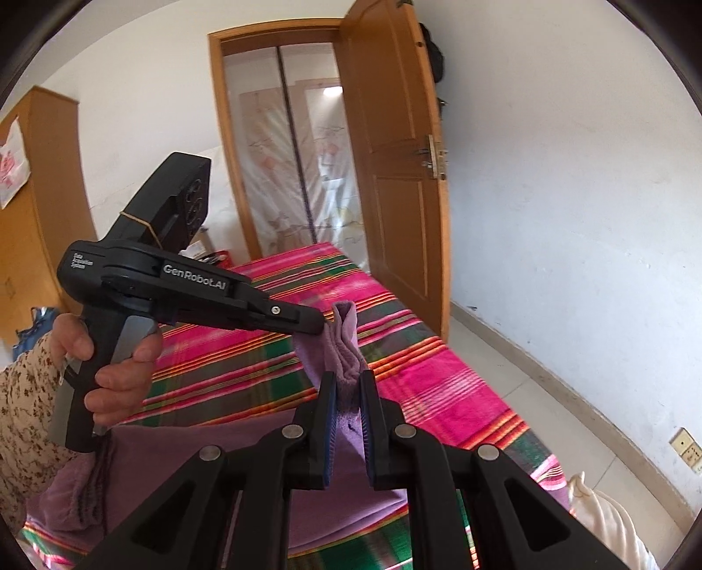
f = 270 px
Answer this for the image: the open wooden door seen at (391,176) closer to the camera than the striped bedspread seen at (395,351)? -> Nope
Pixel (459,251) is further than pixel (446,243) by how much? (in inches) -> 11.4
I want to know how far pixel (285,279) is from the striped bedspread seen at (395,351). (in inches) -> 13.5
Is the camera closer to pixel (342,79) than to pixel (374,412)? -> Nope
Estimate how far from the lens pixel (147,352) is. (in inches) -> 5.1
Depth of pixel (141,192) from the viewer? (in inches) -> 4.4
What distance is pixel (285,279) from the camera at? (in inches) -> 22.8
